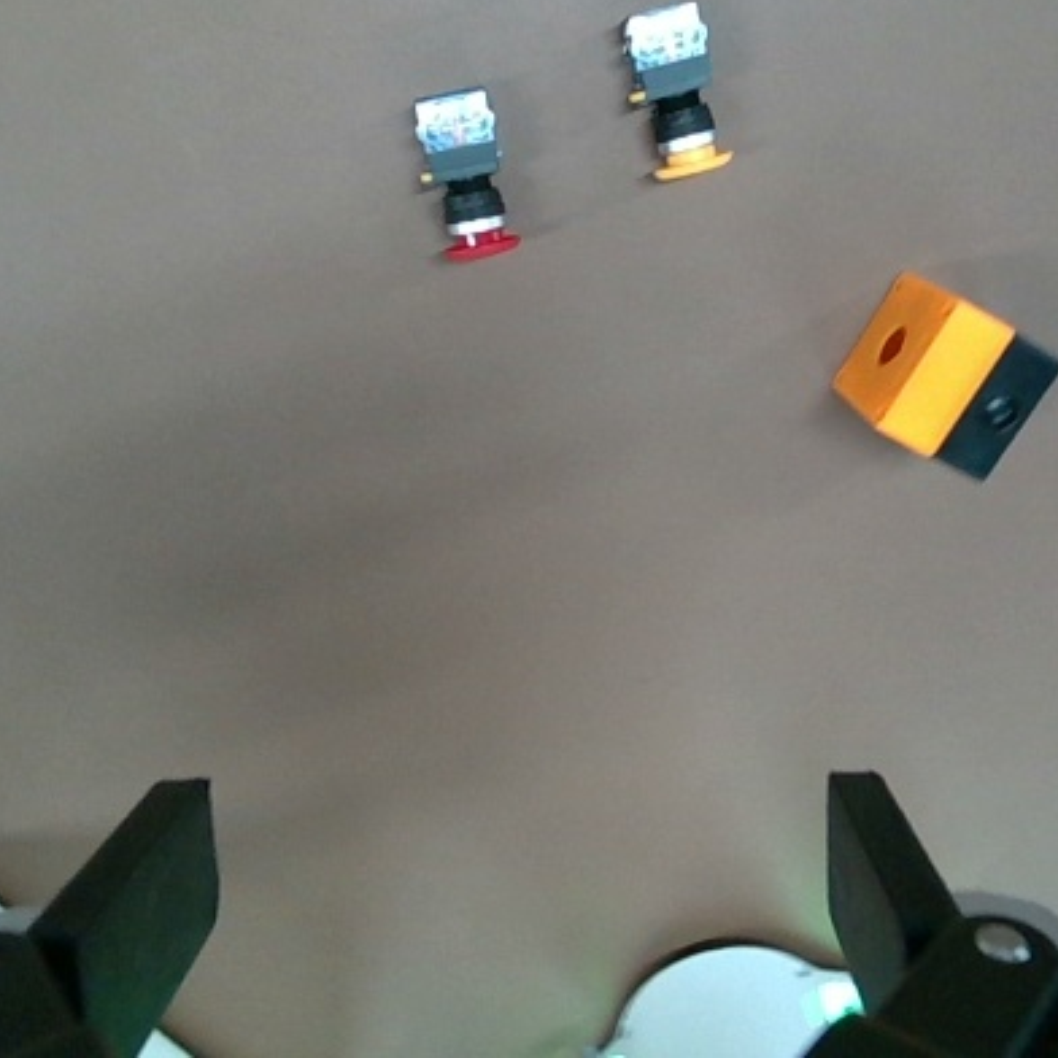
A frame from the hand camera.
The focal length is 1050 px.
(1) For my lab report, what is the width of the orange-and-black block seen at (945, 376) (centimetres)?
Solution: about 9 centimetres
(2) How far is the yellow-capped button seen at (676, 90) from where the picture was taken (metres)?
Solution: about 0.49 metres
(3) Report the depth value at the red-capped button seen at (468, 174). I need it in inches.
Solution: about 19 inches
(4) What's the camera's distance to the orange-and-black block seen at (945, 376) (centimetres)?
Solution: about 49 centimetres
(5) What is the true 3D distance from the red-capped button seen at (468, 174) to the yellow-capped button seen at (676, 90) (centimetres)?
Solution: about 11 centimetres
